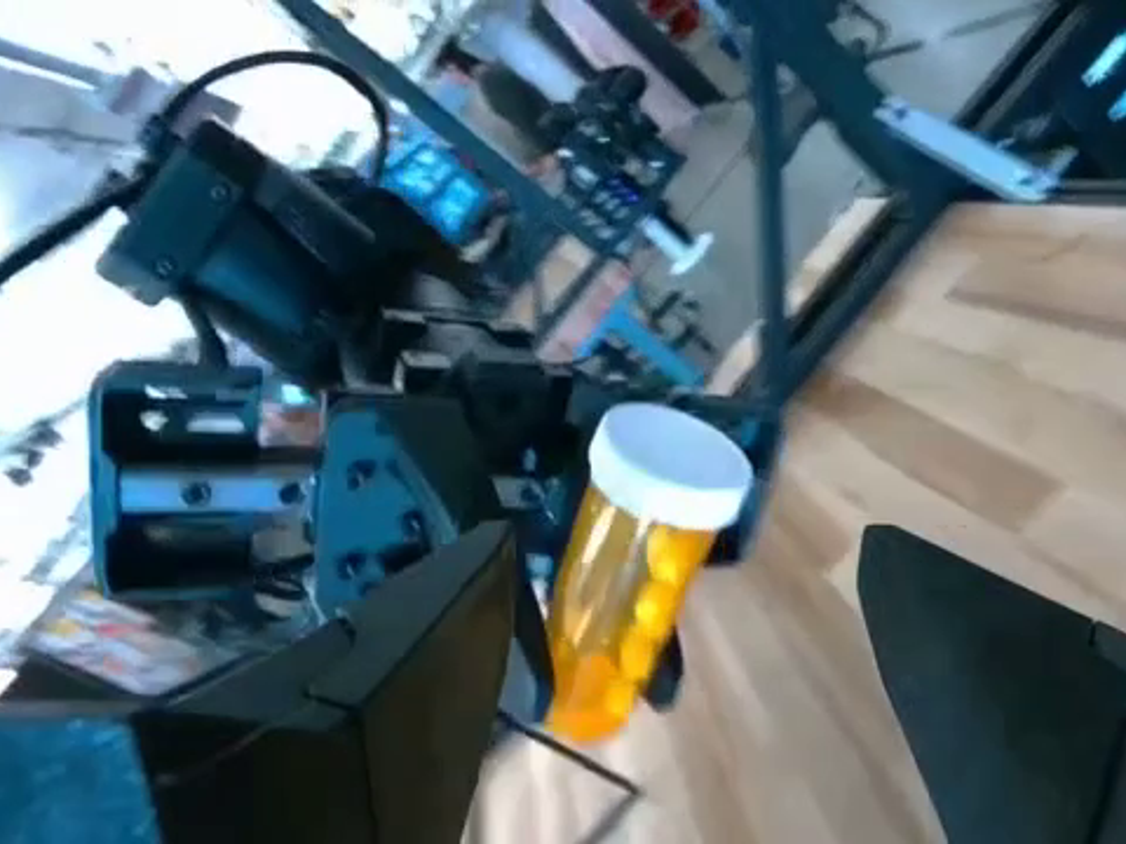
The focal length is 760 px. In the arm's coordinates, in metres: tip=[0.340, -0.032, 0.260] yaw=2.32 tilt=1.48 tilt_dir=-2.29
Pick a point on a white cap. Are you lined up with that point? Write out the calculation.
White cap: pixel (672, 472)
Spot straight below the gripper: below the picture
Offset right in the picture ≈ -0.003 m
Offset up in the picture ≈ 0.026 m
Picture right, in the arm's axes = (cos(yaw), sin(yaw)) = (cos(2.32), sin(2.32)) = (-0.681, 0.732)
Picture up, in the arm's axes = (-sin(yaw), cos(yaw)) = (-0.732, -0.681)
Move = offset right · picture right + offset up · picture up = -0.003 · (-0.681, 0.732) + 0.026 · (-0.732, -0.681) = (-0.017, -0.020) m
Goal = tip + move = (0.340, -0.032) + (-0.017, -0.020) = (0.323, -0.052) m
Length of the move = √((-0.017)² + (-0.020)²) = 0.026 m
Lined up (within 0.02 m)? 0.026 ≥ 0.02, so no
